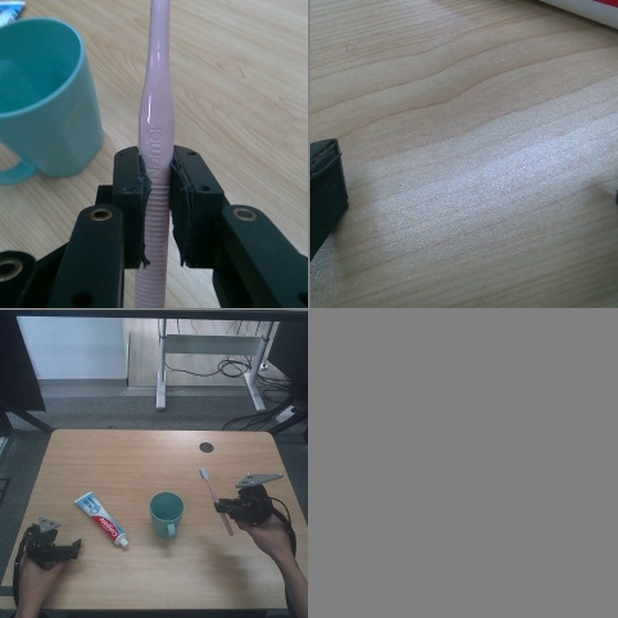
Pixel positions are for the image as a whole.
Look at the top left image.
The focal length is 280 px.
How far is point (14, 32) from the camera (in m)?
0.199
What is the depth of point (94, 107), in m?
0.210
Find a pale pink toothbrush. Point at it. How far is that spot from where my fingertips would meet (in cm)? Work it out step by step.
Where the fingertips would meet: pixel (152, 169), depth ≈ 11.2 cm
Pale pink toothbrush: pixel (155, 121), depth ≈ 9.5 cm
Forward = object depth - fingertip depth = 9.5 - 11.2 = -1.7 cm
Right of the fingertips ≈ 0.0 cm
Down from the fingertips ≈ -1.8 cm
Total distance = sqrt(forward^2 + right^2 + down^2) = sqrt((-1.7)^2 + 0.0^2 + (-1.8)^2) = 2.5 cm
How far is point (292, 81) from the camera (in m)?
0.269
